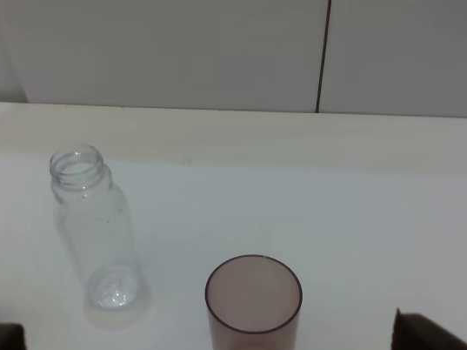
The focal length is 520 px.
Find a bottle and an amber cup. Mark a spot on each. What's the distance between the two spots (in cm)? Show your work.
Bottle: pixel (92, 212), depth: about 40.8 cm
Amber cup: pixel (253, 291), depth: about 40.9 cm
Offset across the image: about 13.9 cm
Depth offset = 40.9 - 40.8 = 0.1 cm
Distance = sqrt(offset across the image^2 + depth offset^2) = sqrt(13.9^2 + 0.1^2) = 13.9 cm
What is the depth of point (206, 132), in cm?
66.3
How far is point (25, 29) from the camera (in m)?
0.651
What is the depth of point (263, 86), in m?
0.663
